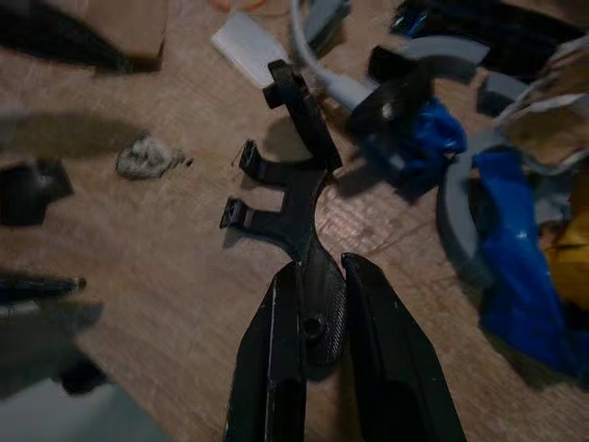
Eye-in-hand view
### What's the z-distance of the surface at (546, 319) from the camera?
About 4.4in from the camera.

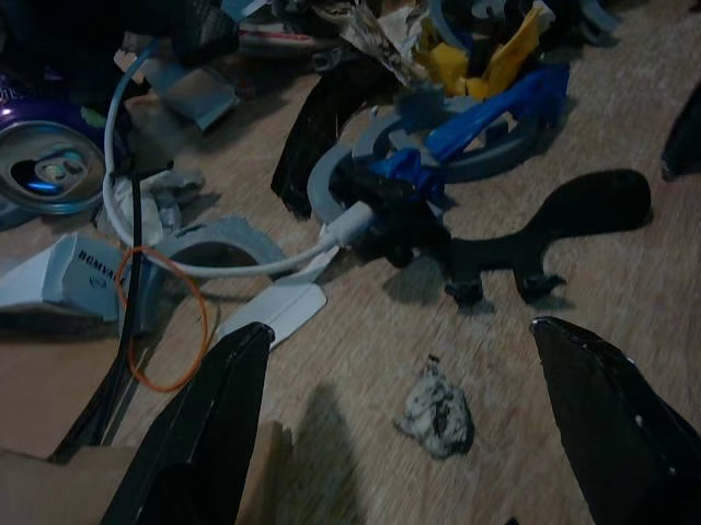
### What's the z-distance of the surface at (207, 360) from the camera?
About 3.3in from the camera.

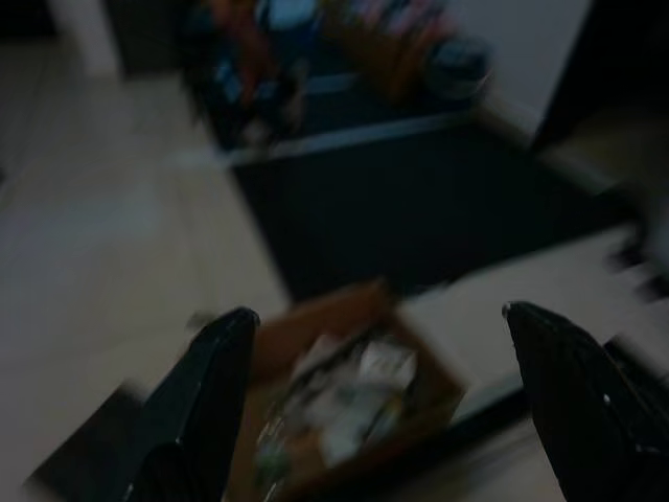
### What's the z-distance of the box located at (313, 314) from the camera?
About 35.1in from the camera.

